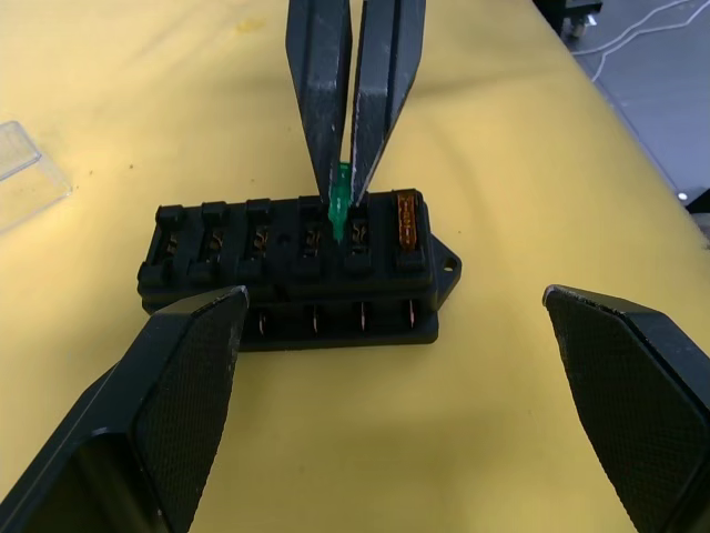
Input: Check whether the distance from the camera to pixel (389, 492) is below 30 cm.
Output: Yes
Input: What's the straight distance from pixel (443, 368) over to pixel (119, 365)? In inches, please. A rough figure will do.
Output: Approx. 4 in
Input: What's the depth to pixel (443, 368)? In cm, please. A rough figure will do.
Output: Approx. 14 cm
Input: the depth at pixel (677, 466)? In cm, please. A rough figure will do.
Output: Approx. 6 cm
